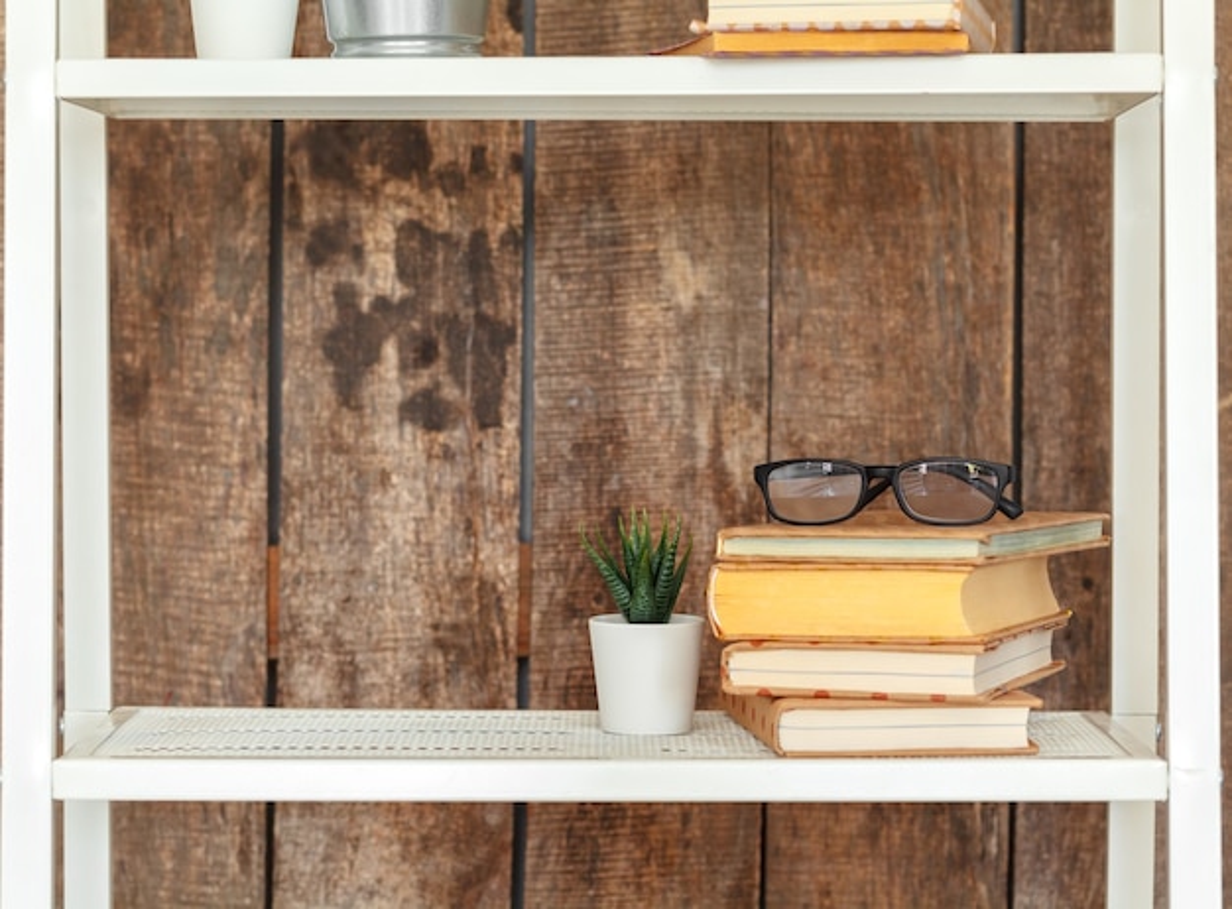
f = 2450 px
Q1. Tell me the actual length of the black eyeglasses at (870, 481).
A1. 0.14 metres

Q2. How far should the jaws open to grab the white ceramic pot at (646, 673)?
A2. 0.06 metres

Q3. How much length does the upper shelf at (616, 85) have?
A3. 0.57 metres

Q4. The eyeglasses lens at (949, 490), length end to end?
A4. 0.06 metres

